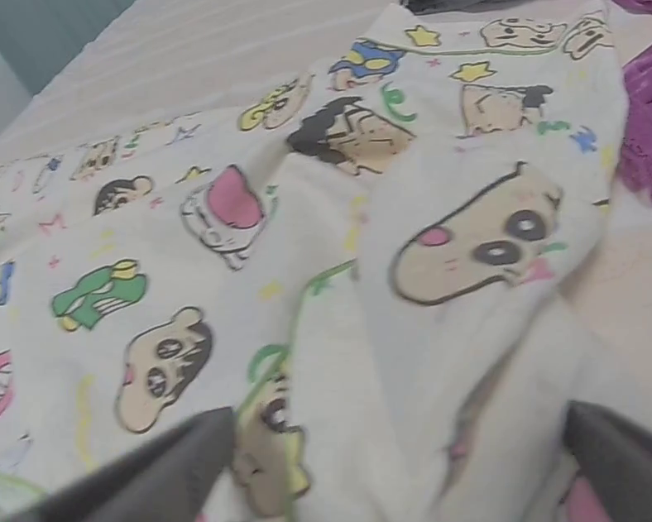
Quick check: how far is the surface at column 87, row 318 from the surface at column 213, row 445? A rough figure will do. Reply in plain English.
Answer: The vector from the surface at column 87, row 318 to the surface at column 213, row 445 has a length of 112 millimetres.
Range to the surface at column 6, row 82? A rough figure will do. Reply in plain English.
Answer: Seen from the camera, the surface at column 6, row 82 lies at a depth of 1769 millimetres.
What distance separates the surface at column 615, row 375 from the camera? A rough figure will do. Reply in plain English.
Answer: The surface at column 615, row 375 lies at roughly 97 millimetres from the camera.
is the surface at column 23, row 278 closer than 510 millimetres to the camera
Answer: yes
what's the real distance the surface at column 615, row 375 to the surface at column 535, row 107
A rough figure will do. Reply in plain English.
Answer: The actual distance between the surface at column 615, row 375 and the surface at column 535, row 107 is close to 107 millimetres.
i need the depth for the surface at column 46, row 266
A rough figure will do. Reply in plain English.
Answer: From the lens, the surface at column 46, row 266 is about 227 millimetres away.
